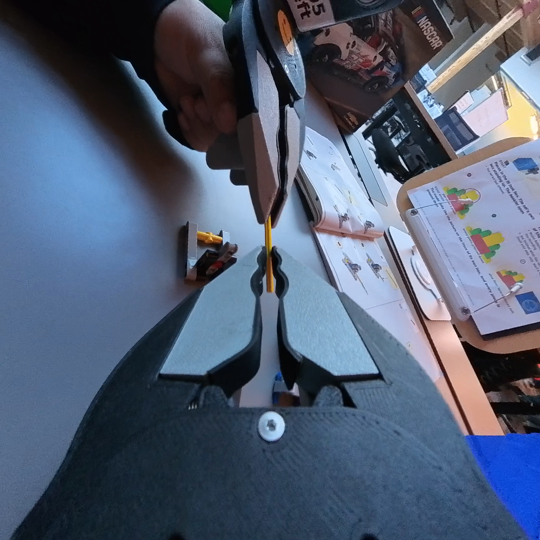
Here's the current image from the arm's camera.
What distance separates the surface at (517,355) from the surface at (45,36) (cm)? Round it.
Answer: ~208 centimetres.
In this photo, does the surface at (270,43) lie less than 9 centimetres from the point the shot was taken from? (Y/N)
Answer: N.
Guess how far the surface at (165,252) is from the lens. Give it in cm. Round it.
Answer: ~18 centimetres.
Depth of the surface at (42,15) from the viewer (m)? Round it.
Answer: ~0.20 metres.
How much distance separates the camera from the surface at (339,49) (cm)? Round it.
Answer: ~57 centimetres.
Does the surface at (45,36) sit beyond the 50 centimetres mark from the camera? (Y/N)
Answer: N.
